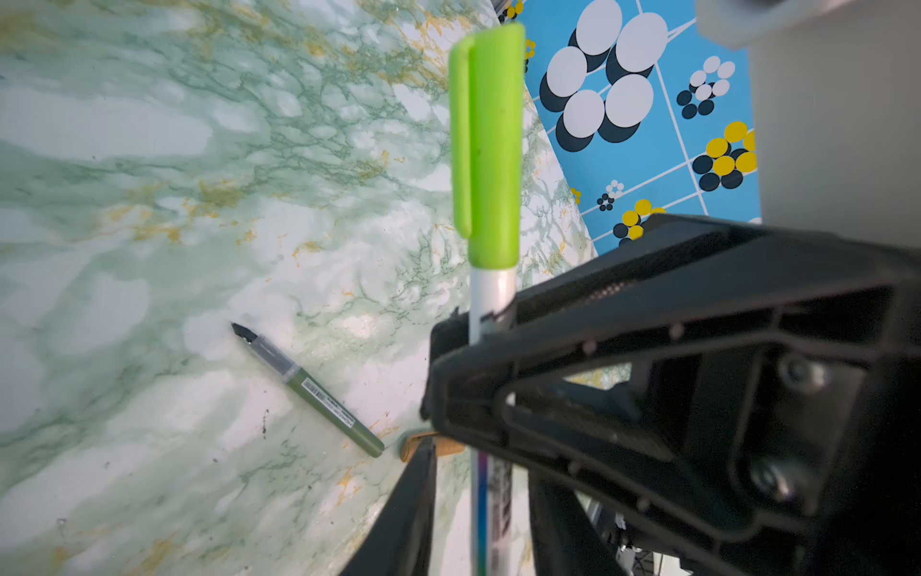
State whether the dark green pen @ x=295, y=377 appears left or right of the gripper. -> left
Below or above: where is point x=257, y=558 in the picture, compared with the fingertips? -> below
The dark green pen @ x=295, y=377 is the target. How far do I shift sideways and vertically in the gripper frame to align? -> 112mm left, 57mm down
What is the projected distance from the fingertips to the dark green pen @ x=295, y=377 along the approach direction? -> 88mm
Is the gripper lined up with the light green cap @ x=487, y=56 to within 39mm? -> no
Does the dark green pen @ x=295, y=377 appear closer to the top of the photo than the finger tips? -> yes
